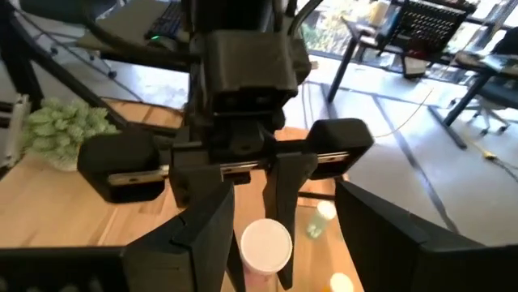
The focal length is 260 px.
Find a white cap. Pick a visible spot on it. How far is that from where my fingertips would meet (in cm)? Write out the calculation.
Where the fingertips would meet: at (289, 191), depth ≈ 10.9 cm
White cap: at (326, 209), depth ≈ 35.7 cm
Ahead = object depth - fingertip depth = 35.7 - 10.9 = 24.8 cm
Right of the fingertips ≈ 7.5 cm
Down from the fingertips ≈ 6.8 cm
Distance = √(ahead² + right² + down²) = √(24.8² + 7.5² + 6.8²) = 26.8 cm
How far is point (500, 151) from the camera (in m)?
2.767
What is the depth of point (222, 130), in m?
0.173
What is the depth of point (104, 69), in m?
2.394
